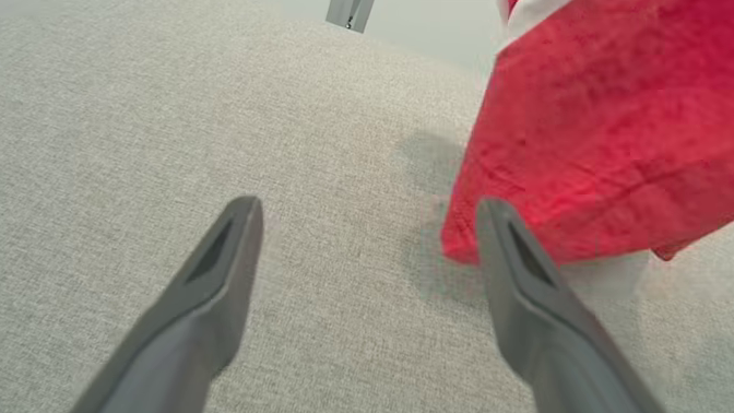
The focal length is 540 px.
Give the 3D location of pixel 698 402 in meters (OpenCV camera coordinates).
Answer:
(0.161, 0.095, 0.261)

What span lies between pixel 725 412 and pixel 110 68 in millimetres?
394

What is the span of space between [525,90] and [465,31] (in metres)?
0.63

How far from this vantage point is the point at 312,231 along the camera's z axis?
268 millimetres

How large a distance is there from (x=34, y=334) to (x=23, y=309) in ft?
0.04

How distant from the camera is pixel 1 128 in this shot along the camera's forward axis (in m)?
0.27

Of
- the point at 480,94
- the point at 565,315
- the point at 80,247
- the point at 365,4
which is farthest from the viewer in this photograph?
the point at 365,4

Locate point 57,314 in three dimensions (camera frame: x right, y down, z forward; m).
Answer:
(-0.126, 0.044, 0.211)

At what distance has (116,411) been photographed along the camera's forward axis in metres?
0.06

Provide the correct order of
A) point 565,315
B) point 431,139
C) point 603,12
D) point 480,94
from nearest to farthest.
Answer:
point 565,315 < point 603,12 < point 431,139 < point 480,94

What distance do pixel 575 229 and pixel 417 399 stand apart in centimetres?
9.8

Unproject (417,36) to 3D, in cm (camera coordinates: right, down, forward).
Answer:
(7.9, -26.7, 81.7)

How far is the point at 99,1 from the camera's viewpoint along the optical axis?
1.347ft

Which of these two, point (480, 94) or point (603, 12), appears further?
point (480, 94)

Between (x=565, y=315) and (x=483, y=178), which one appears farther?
(x=483, y=178)

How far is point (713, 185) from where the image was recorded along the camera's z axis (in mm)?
199

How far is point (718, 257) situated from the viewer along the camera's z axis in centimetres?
35.5

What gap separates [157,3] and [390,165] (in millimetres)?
258

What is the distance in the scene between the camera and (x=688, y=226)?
21.3 centimetres

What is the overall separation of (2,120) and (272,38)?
213mm

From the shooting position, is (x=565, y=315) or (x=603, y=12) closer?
(x=565, y=315)

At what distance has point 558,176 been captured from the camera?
0.22 meters

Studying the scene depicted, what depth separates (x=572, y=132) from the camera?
214mm
